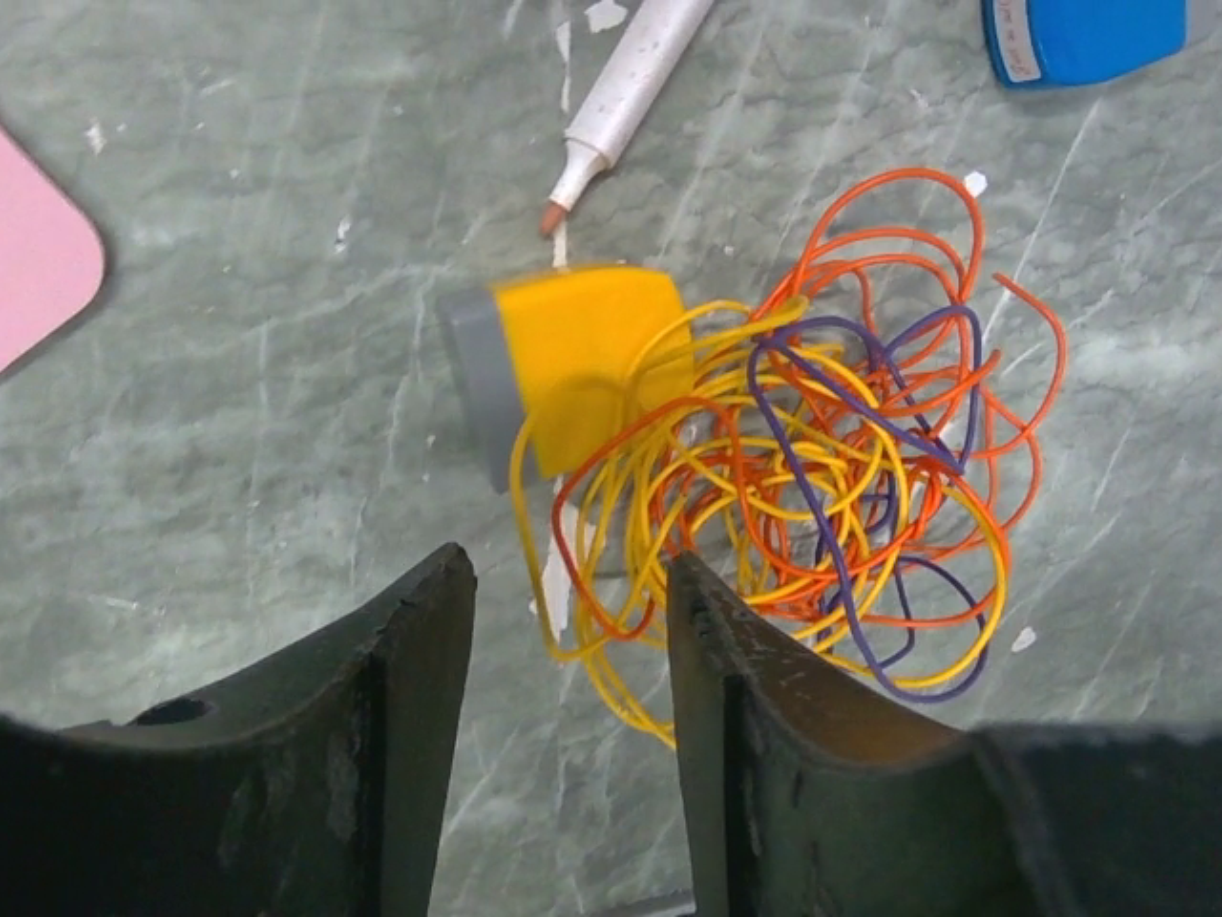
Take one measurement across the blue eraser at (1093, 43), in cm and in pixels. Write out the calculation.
True size ≈ 5.1 cm
Opposite edges: (986, 43), (1192, 43)
Size in the image = 1192 - 986 = 206 px
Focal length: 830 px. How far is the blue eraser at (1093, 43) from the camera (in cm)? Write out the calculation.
Depth = focal length · true size / size in the image = 830 · 5.1 / 206 = 20.5 cm
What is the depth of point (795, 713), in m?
0.076
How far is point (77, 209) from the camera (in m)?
0.155
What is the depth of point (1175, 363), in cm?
27.1
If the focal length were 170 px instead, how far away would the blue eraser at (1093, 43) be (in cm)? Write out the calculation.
Depth = focal length · true size / size in the image = 170 · 5.1 / 206 = 4.2 cm
